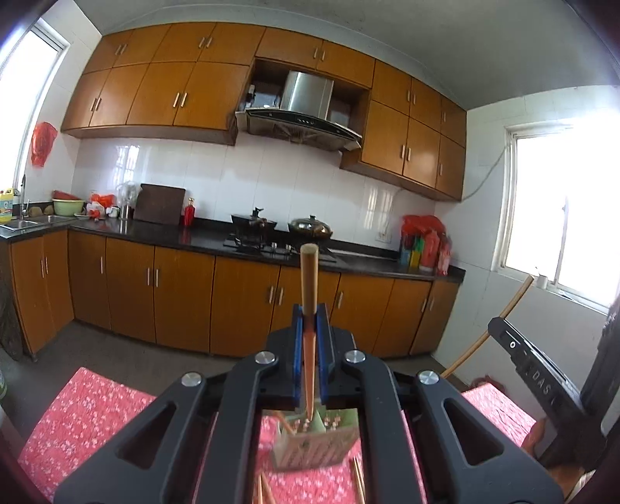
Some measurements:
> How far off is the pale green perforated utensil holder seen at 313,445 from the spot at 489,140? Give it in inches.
approx. 94.8 inches
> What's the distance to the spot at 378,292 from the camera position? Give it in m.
approx. 1.569 metres
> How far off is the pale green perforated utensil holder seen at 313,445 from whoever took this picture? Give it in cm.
approx. 26.4 centimetres
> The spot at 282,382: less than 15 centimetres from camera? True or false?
true
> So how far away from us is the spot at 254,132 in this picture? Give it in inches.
approx. 65.0 inches
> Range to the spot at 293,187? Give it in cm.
approx. 186.1 centimetres
